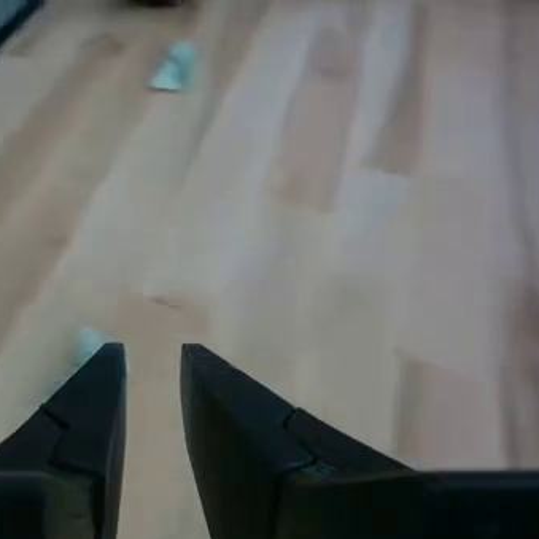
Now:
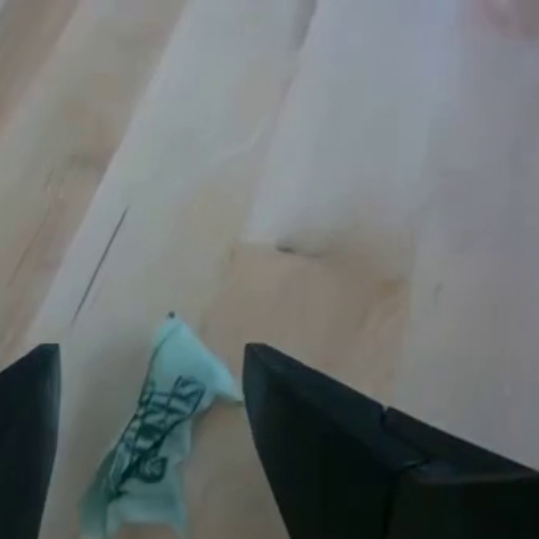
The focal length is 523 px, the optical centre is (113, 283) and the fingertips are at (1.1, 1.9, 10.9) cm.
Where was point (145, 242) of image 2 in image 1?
[81, 289]
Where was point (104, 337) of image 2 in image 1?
[54, 337]
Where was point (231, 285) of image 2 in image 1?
[123, 315]
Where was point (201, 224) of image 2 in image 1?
[112, 282]
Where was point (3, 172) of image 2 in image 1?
[3, 244]
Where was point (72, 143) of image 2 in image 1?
[45, 232]
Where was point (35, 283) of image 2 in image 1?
[18, 306]
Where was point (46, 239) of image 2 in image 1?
[28, 283]
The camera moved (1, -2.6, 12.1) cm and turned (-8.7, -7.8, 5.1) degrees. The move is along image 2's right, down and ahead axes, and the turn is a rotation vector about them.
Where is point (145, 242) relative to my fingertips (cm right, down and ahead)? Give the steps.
Match in image 1: (81, 289)
Lens distortion: small
With the camera's turn undone = (81, 289) rotated by (8.7, 7.8, -5.1) degrees = (149, 209)
Shift in y = 209 - 242 = -33 px
Pixels from centre = 209 - 283 = -74 px
Depth = (focal length · move down - pixels from centre · move ahead) / shift = (523 · (-2.6) - (-74) · 12.1) / (-33) = (-1359.8 - (-895.4)) / (-33) = -464.4 / (-33) = 14.1 cm
Right of the camera = (x - centre x) · depth / focal length = (145 - 113) · 14.1 / 523 = 0.9 cm
Down from the camera = (y - centre y) · depth / focal length = (242 - 283) · 14.1 / 523 = -1.1 cm
Offset = (right, down, depth) - fingertips = (0.9, -1.1, 14.1) - (1.1, 1.9, 10.9) = (-0.2, -3.0, 3.2) cm
Would the fingertips close on that exact spot? no
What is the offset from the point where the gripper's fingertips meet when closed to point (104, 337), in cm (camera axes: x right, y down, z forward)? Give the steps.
Match in image 1: (54, 337)
Lens distortion: small
With the camera's turn undone = (54, 337) rotated by (8.7, 7.8, -5.1) degrees = (127, 259)
Shift in y = 259 - 337 = -78 px
Pixels from centre = 259 - 283 = -24 px
Depth = (focal length · move down - pixels from centre · move ahead) / shift = (523 · (-2.6) - (-24) · 12.1) / (-78) = (-1359.8 - (-290.4)) / (-78) = -1069.4 / (-78) = 13.7 cm
Right of the camera = (x - centre x) · depth / focal length = (104 - 113) · 13.7 / 523 = -0.2 cm
Down from the camera = (y - centre y) · depth / focal length = (337 - 283) · 13.7 / 523 = 1.4 cm
Offset = (right, down, depth) - fingertips = (-0.2, 1.4, 13.7) - (1.1, 1.9, 10.9) = (-1.3, -0.5, 2.8) cm
Would the fingertips close on that exact spot? no
